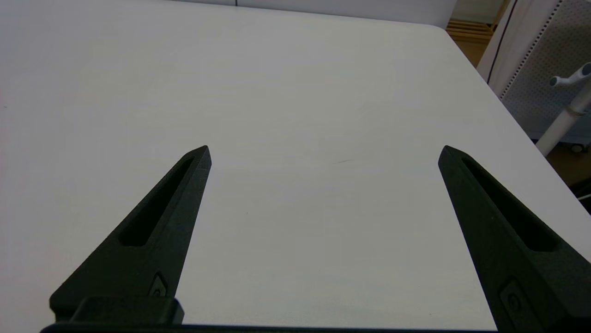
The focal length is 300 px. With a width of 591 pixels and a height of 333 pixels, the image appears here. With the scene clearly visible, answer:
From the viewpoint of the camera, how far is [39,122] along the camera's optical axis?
0.319m

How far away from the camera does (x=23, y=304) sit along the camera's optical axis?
0.193 meters

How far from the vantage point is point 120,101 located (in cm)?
36.1

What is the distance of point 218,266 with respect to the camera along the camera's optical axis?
0.223 meters

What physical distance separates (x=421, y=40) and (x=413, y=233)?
1.587ft

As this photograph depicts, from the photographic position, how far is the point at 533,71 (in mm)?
1283

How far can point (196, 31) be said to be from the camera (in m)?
0.530

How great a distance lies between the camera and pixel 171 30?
0.525 meters

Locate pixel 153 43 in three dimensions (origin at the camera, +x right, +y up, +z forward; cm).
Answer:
(-23.3, 20.0, 48.2)

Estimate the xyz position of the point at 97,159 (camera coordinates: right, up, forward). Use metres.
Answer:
(-0.193, 0.007, 0.288)

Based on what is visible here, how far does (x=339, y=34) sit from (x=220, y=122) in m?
0.354

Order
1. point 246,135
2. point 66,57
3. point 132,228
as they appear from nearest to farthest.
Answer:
point 132,228, point 246,135, point 66,57

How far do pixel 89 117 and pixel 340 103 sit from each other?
0.301 m

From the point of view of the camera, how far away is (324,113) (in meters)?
0.378

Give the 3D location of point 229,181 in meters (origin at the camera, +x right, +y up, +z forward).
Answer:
(-0.063, -0.014, 0.284)

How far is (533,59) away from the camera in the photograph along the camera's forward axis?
1.251 meters

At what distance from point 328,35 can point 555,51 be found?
1.218m

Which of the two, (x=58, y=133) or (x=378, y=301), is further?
(x=58, y=133)

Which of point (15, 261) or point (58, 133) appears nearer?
point (15, 261)

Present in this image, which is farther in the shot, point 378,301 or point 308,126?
point 308,126

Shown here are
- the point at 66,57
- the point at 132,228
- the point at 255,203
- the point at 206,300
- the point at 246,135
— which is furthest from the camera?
the point at 66,57

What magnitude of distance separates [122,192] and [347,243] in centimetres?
20.2

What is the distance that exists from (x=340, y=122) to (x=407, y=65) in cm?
22.4
